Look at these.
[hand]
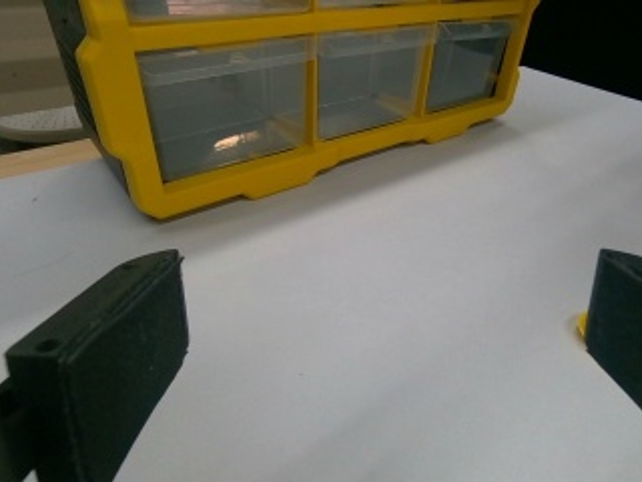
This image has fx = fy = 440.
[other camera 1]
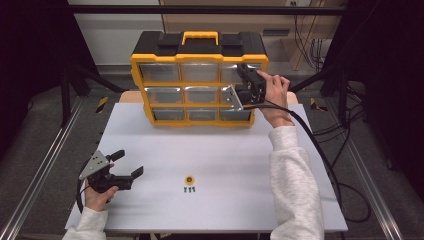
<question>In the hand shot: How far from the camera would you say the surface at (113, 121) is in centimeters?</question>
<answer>23.6 cm.</answer>
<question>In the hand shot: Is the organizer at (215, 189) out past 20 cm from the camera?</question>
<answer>Yes.</answer>
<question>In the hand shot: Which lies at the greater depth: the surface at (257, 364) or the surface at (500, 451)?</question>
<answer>The surface at (257, 364).</answer>
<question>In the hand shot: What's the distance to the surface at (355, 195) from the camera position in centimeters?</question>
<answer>32.8 cm.</answer>
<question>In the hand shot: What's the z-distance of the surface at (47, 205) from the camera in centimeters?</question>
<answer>30.3 cm.</answer>
